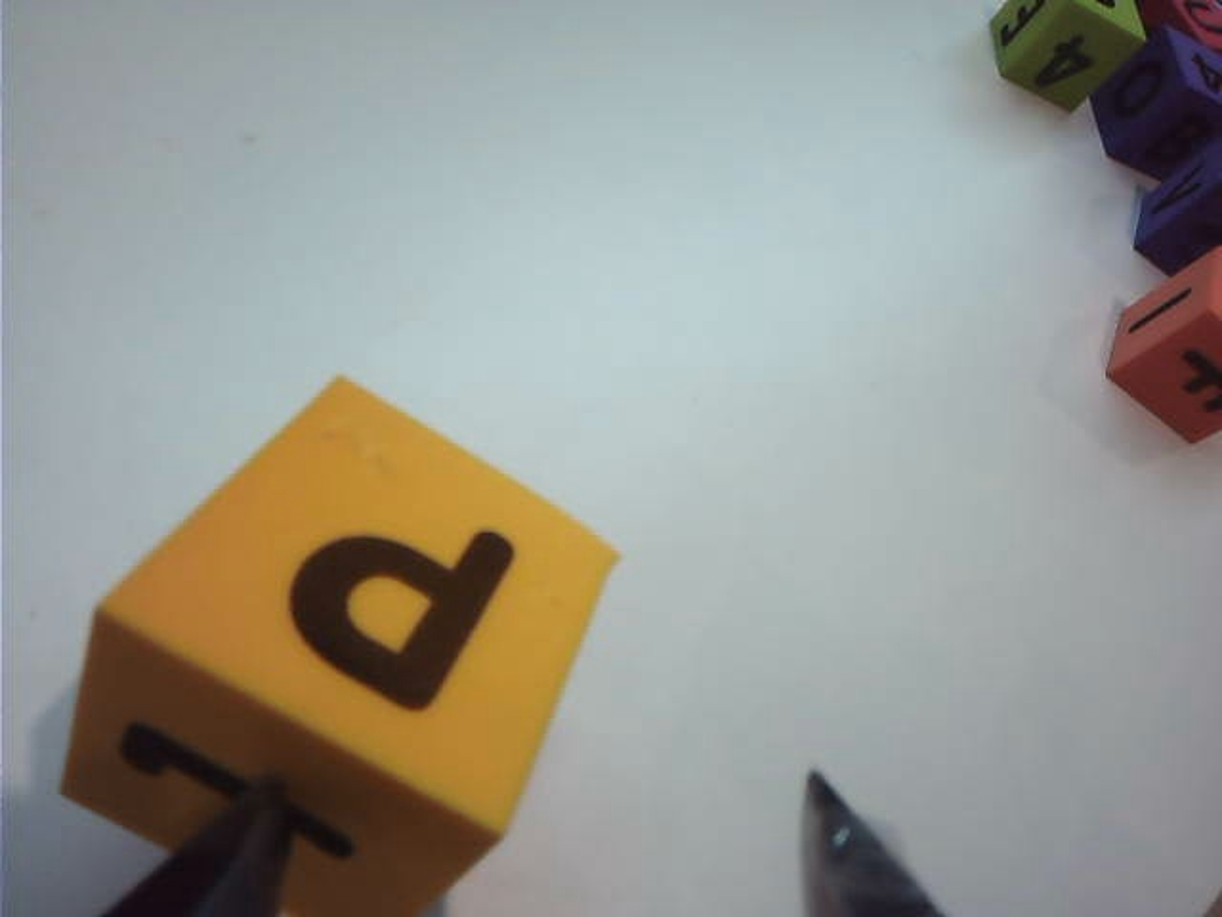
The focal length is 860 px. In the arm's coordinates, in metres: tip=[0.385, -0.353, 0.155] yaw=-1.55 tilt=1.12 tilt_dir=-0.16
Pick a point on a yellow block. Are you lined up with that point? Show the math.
Yellow block: at (358, 625)
Going straight down, the gripper lands at: (512, 828)
Gap right in the image: about -0.023 m
Gap up in the image: about 0.021 m
Image right, in the arm's axes = (cos(yaw), sin(yaw)) = (cos(-1.55), sin(-1.55)) = (0.021, -1.000)
Image up, in the arm's axes = (-sin(yaw), cos(yaw)) = (1.000, 0.021)
Move = gap right * image right + gap up * image up = -0.023 * (0.021, -1.000) + 0.021 * (1.000, 0.021) = (0.021, 0.023) m
New position = tip + move = (0.385, -0.353) + (0.021, 0.023) = (0.406, -0.330) m
Distance to move = sqrt(0.021^2 + 0.023^2) = 0.031 m
Lined up (within 0.02 m)? 0.031 >= 0.02, so no
